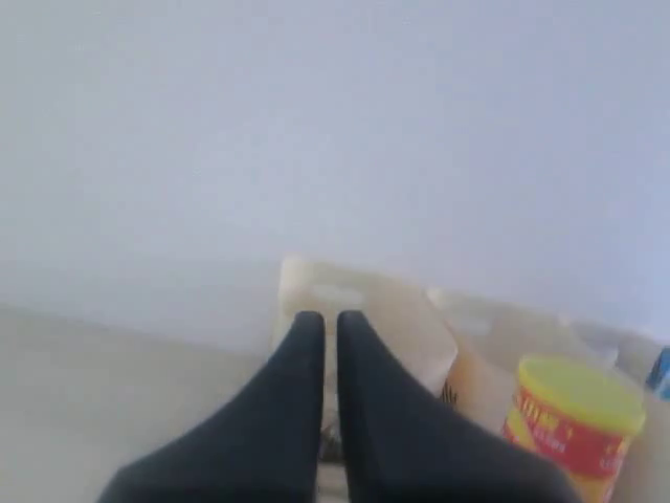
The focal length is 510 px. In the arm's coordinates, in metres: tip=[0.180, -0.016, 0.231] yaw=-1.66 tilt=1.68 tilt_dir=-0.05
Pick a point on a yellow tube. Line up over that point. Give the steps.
Yellow tube: at (571, 419)
Where the gripper would land: below the image
Gap right in the image ≈ 0.150 m
Gap up in the image ≈ 0.140 m
Image right, in the arm's axes = (cos(yaw), sin(yaw)) = (cos(-1.66), sin(-1.66)) = (-0.089, -0.996)
Image up, in the arm's axes = (-sin(yaw), cos(yaw)) = (0.996, -0.089)
Move = gap right × image right + gap up × image up = 0.150 × (-0.089, -0.996) + 0.140 × (0.996, -0.089) = (0.126, -0.162) m
Target = tip + move = (0.180, -0.016) + (0.126, -0.162) = (0.306, -0.178) m
Distance to move = √(0.126² + (-0.162)²) = 0.205 m
Lined up to begin with (within 0.02 m)? 0.205 ≥ 0.02, so no
